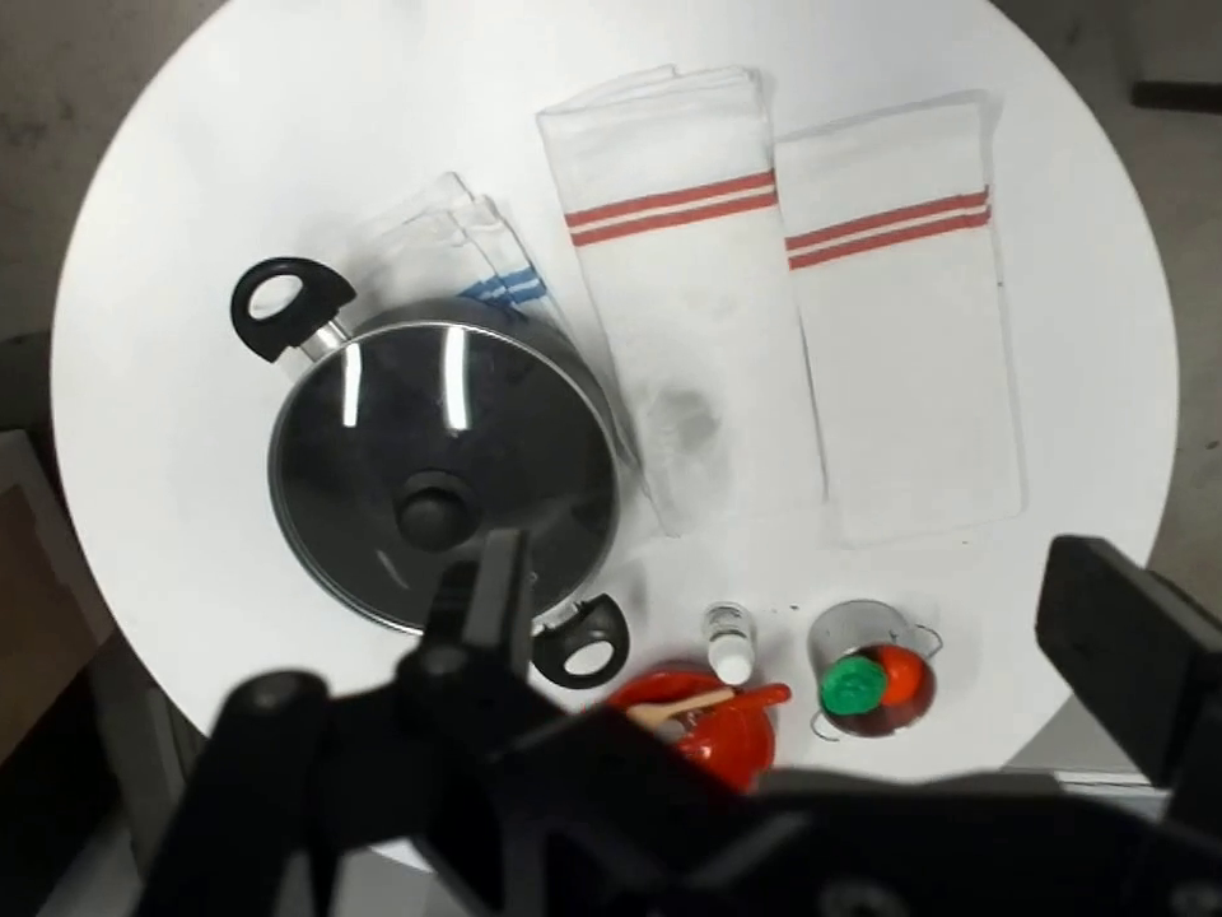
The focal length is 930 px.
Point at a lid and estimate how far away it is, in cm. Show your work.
Position in the image: (438, 441)
Edges: (273, 499), (607, 444)
Apparent size = √((607 - 273)² + (499 - 444)²) = 338 px
True size ≈ 24.7 cm
Distance from the camera = focal length · true size / apparent size = 930 · 24.7 / 338 = 68.0 cm
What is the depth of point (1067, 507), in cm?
74.5
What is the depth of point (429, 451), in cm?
63.1
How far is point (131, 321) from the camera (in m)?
0.725
